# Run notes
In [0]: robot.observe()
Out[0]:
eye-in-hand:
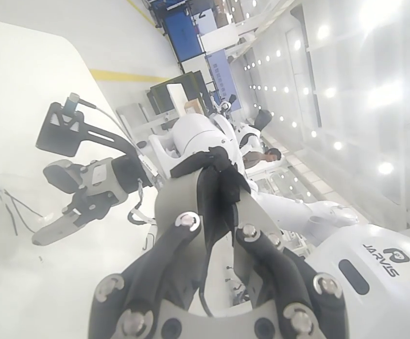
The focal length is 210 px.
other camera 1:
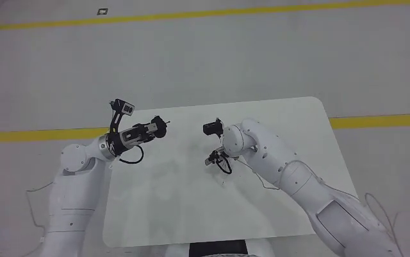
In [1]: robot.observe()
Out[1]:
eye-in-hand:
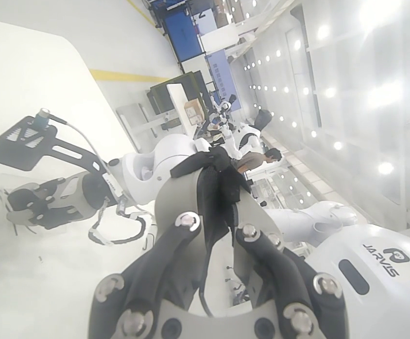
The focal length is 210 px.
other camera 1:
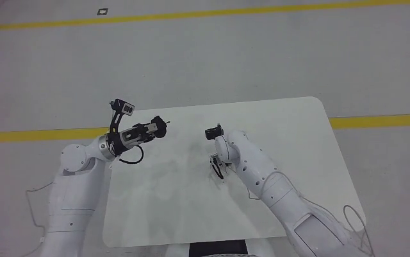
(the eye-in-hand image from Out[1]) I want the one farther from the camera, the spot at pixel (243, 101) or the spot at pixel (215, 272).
The spot at pixel (243, 101).
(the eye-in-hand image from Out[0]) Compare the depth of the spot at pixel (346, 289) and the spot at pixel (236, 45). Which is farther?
The spot at pixel (236, 45).
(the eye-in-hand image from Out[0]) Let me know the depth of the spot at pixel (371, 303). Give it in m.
0.31 meters.
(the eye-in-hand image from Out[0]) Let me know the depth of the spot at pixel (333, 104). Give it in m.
5.22 meters.
